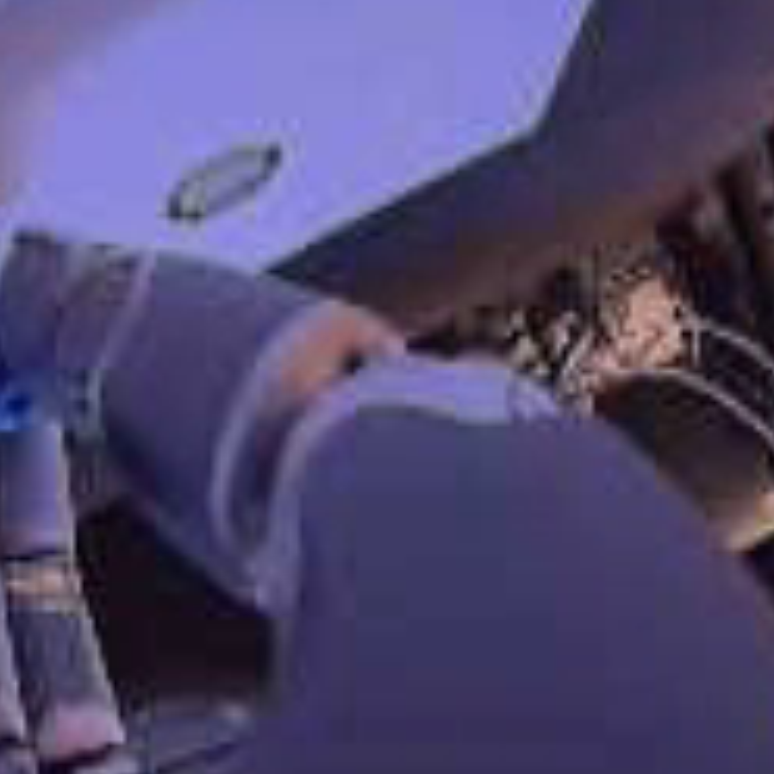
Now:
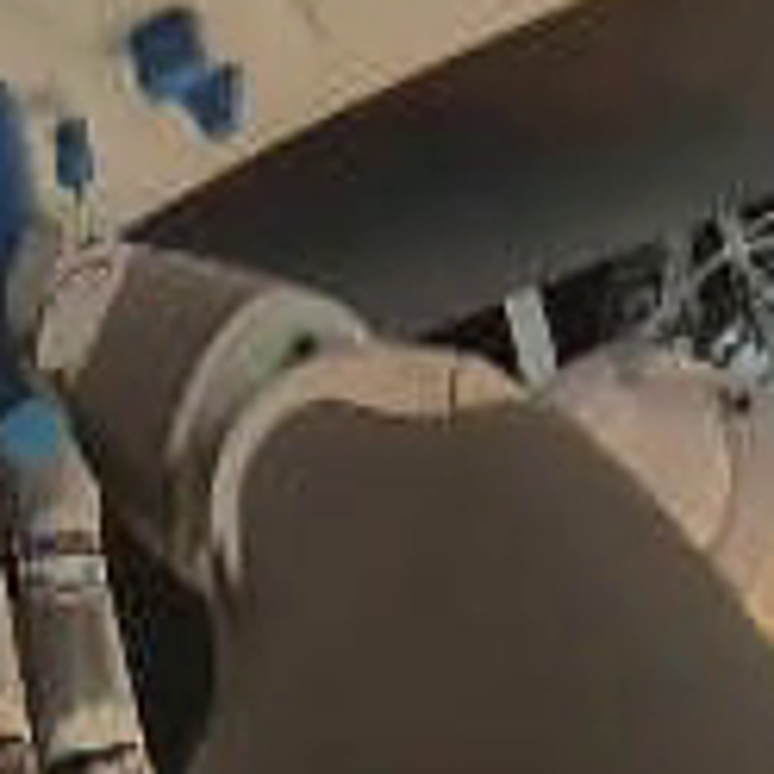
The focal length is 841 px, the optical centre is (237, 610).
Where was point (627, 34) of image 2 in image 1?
[420, 215]
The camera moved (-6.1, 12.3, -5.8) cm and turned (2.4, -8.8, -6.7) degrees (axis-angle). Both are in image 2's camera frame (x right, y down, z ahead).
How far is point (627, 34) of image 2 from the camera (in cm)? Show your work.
Match in image 1: (420, 215)
Lens distortion: too large to triangulate
Depth ≈ 32.9 cm
